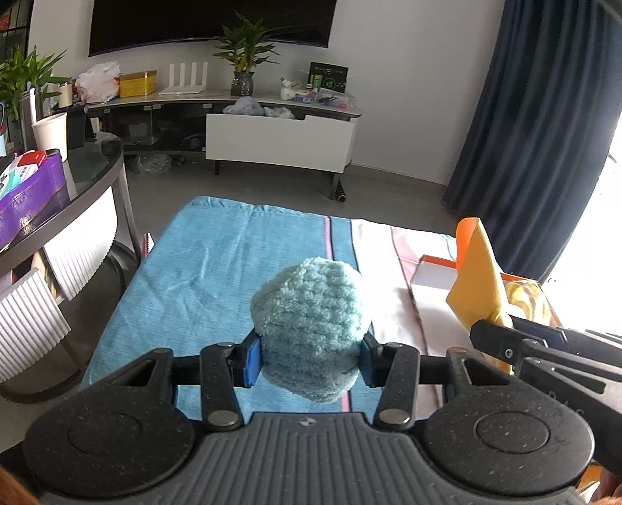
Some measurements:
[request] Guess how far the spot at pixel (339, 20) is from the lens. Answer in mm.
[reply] approx. 1050mm
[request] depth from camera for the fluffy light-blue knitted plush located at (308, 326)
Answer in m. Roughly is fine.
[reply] approx. 0.12m
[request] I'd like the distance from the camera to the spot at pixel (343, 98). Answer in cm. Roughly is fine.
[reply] approx. 118cm
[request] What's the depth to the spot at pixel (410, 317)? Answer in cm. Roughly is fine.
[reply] approx. 33cm
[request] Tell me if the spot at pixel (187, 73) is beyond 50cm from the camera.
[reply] yes
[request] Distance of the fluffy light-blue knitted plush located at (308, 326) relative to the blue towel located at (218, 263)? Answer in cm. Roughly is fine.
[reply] approx. 26cm
